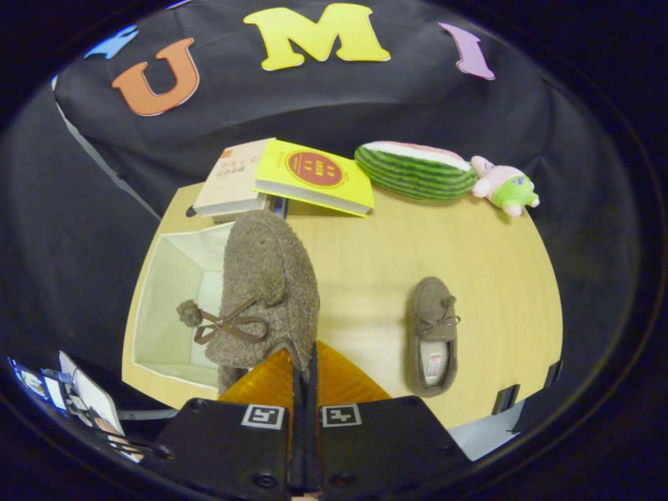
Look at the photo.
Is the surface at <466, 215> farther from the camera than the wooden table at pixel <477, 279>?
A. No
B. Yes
B
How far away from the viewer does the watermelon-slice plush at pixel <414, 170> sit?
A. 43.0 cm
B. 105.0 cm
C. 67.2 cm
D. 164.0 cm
A
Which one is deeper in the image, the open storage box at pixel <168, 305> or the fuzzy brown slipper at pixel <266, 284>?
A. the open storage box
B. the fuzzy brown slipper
A
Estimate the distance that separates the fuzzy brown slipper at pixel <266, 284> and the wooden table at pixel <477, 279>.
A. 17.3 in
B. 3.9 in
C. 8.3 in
A
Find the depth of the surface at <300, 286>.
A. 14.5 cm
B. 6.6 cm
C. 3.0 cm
A
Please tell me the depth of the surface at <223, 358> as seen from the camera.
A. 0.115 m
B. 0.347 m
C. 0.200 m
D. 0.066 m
A
